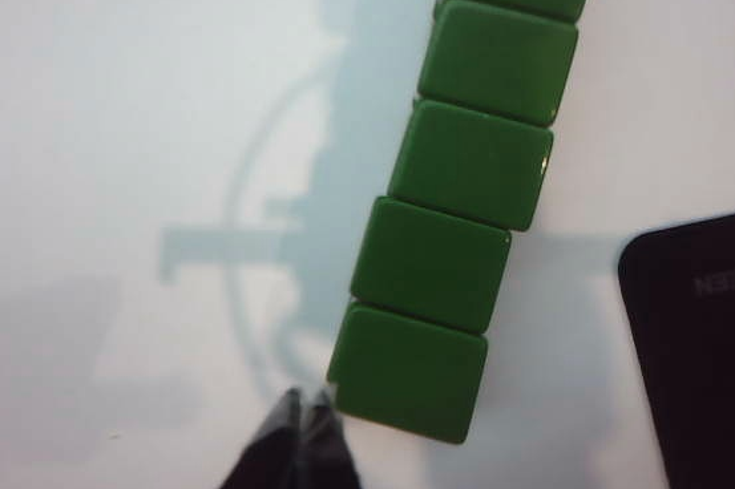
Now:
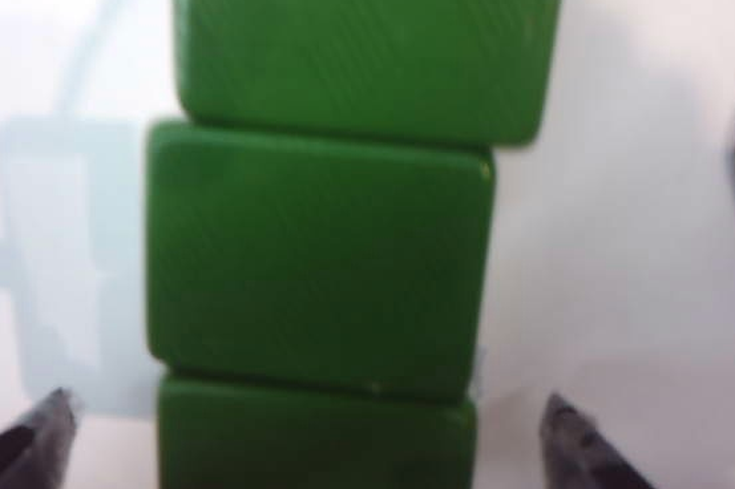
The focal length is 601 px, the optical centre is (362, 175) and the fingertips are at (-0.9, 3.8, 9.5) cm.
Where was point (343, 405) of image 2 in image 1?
[430, 327]
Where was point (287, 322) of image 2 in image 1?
[414, 286]
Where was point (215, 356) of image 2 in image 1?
[381, 296]
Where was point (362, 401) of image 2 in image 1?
[438, 327]
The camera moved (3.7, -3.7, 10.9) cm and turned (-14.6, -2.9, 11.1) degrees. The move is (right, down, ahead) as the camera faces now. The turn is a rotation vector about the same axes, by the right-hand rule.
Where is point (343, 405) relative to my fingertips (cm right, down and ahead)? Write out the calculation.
Same point in image 1: (430, 327)
Lens distortion: small
With the camera's turn undone = (430, 327) rotated by (14.6, 2.9, -11.1) degrees = (472, 154)
Parallax in y = 154 − 405 = -251 px
Pixels from centre = 154 − 175 = -21 px
Depth = (focal length × move down − pixels from centre × move ahead) / parallax = (601 × (-3.7) − (-21) × 10.9) / (-251) = (-2223.7 − (-228.9)) / (-251) = -1994.8 / (-251) = 7.9 cm
Right of the camera = (x − centre x) × depth / focal length = (343 − 362) × 7.9 / 601 = -0.2 cm
Down from the camera = (y − centre y) × depth / focal length = (405 − 175) × 7.9 / 601 = 3.0 cm
From the fingertips = (right, down, depth) − fingertips = (-0.2, 3.0, 7.9) − (-0.9, 3.8, 9.5) = (0.7, -0.8, -1.6) cm
Is that point where the fingertips would close? maybe
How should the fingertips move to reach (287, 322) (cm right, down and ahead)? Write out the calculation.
Same point in image 1: (414, 286)
Lens distortion: small
With the camera's turn undone = (414, 286) rotated by (14.6, 2.9, -11.1) degrees = (450, 118)
Parallax in y = 118 − 322 = -204 px
Pixels from centre = 118 − 175 = -57 px
Depth = (focal length × move down − pixels from centre × move ahead) / parallax = (601 × (-3.7) − (-57) × 10.9) / (-204) = (-2223.7 − (-621.3)) / (-204) = -1602.4 / (-204) = 7.9 cm
Right of the camera = (x − centre x) × depth / focal length = (287 − 362) × 7.9 / 601 = -1.0 cm
Down from the camera = (y − centre y) × depth / focal length = (322 − 175) × 7.9 / 601 = 1.9 cm
From the fingertips = (right, down, depth) − fingertips = (-1.0, 1.9, 7.9) − (-0.9, 3.8, 9.5) = (-0.1, -1.9, -1.6) cm
Is that point where the fingertips would close? no
